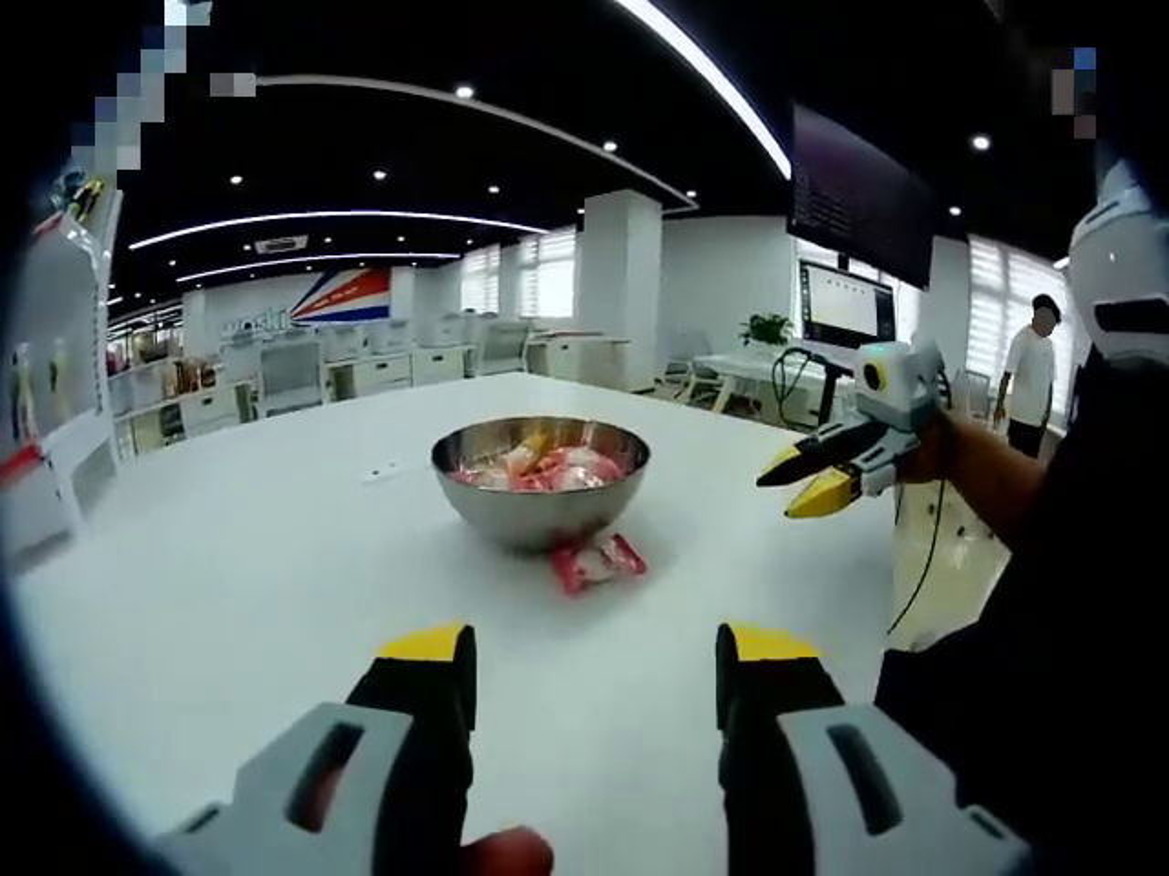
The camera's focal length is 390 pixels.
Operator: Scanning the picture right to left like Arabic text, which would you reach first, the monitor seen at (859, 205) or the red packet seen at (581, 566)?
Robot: the monitor
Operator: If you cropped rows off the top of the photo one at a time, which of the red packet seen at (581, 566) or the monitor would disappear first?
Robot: the monitor
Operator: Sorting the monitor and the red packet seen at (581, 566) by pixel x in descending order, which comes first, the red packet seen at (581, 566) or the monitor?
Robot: the monitor
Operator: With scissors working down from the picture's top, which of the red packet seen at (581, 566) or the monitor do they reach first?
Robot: the monitor
